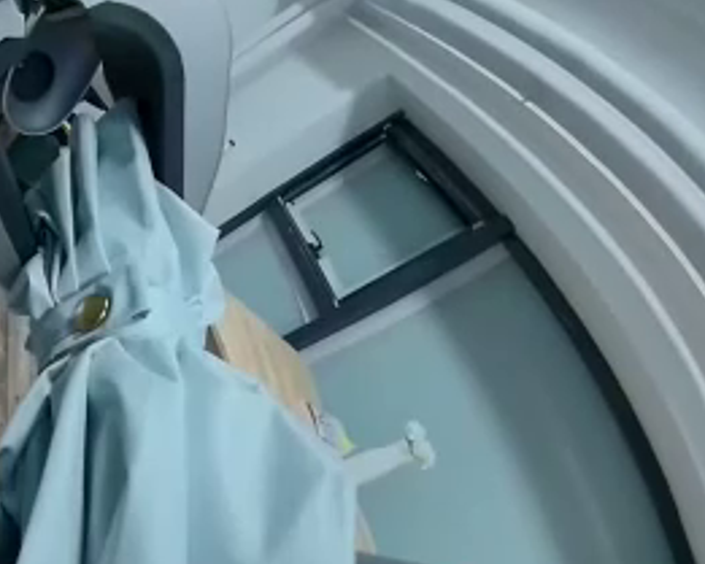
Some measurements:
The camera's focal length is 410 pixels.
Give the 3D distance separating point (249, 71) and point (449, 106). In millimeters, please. 1233 mm.
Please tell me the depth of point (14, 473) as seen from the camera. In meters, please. 0.063 m.
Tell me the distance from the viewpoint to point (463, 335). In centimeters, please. 185.8 cm.
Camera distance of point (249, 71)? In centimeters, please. 242.1 cm.
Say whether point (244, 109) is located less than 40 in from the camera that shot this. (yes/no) No.
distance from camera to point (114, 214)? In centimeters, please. 11.3 cm.
